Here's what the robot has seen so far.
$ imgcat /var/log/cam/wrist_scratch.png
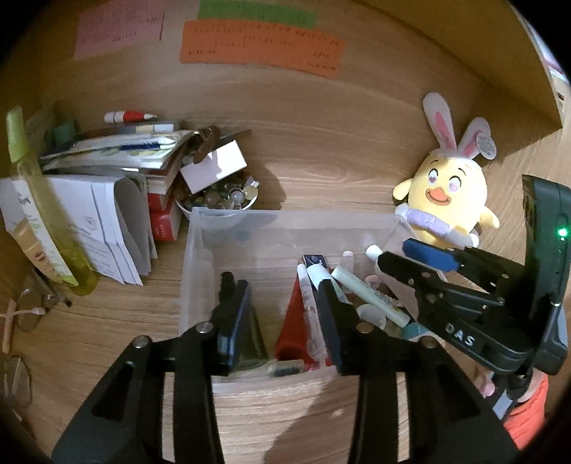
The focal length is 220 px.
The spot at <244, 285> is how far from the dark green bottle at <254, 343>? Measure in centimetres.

7.1 cm.

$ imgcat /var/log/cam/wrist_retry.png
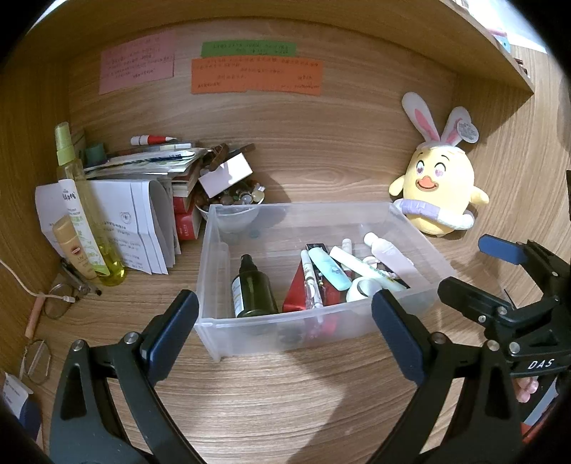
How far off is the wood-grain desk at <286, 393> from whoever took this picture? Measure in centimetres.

15.7 cm.

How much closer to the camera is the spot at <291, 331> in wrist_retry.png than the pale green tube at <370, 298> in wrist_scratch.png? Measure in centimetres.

5.3 cm.

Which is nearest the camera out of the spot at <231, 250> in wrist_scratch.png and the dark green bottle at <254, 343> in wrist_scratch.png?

The dark green bottle at <254, 343> in wrist_scratch.png.

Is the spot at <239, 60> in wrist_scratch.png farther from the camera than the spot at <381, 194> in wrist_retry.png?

No.

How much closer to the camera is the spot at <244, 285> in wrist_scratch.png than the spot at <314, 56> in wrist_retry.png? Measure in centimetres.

15.8 cm.

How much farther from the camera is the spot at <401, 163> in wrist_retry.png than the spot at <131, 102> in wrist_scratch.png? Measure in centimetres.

21.0 cm.

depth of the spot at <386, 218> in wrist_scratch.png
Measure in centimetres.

26.2 cm.

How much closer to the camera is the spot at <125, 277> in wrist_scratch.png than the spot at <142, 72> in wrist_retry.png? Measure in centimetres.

3.3 cm.

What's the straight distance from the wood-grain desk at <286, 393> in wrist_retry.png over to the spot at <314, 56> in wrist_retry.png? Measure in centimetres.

44.3 cm.

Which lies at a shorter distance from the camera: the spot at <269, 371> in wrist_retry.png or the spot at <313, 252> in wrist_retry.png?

The spot at <269, 371> in wrist_retry.png.

